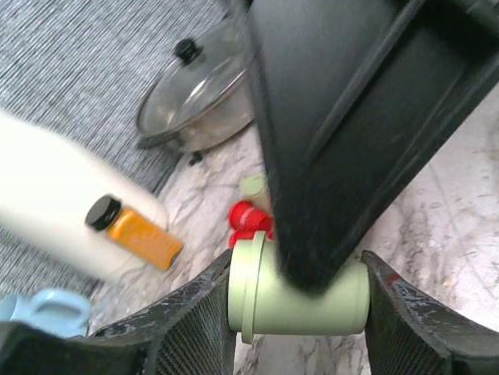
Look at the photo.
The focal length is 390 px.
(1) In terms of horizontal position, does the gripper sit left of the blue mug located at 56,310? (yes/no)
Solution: No.
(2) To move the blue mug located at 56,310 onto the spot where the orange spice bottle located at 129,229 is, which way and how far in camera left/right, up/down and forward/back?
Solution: 0.101m right, 0.098m up, 0.025m back.
